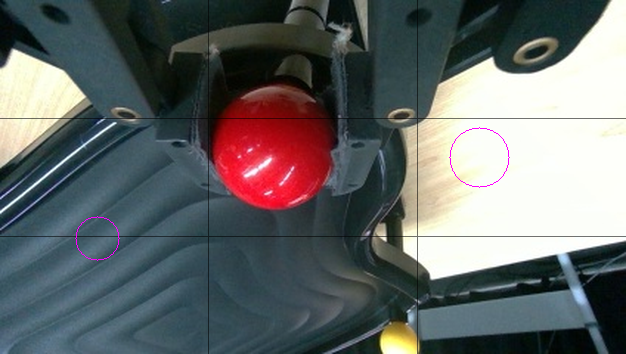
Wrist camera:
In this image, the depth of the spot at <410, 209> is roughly 348 millimetres.
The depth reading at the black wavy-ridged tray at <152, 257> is 169 millimetres.
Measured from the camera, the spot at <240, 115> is 77 millimetres away.
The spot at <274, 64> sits 96 millimetres from the camera.
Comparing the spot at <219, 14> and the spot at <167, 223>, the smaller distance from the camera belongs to the spot at <167, 223>.
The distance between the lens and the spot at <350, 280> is 234 millimetres.
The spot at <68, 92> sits 261 millimetres from the camera.
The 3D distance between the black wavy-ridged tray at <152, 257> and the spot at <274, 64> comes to 129 millimetres.
